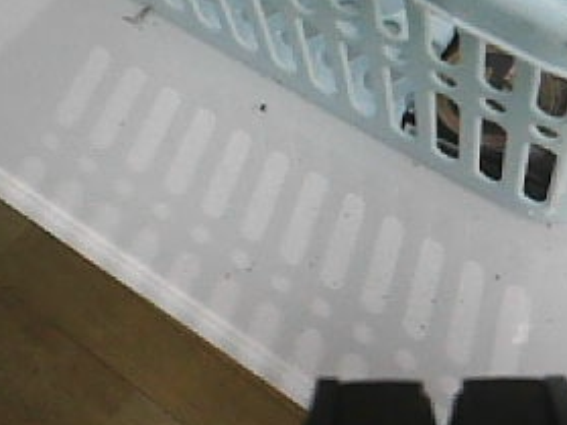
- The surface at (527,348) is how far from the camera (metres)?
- 0.384m
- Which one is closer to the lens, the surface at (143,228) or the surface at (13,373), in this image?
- the surface at (143,228)
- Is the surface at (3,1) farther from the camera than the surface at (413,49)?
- yes
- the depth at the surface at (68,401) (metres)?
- 1.242m
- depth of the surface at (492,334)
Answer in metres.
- 0.388m
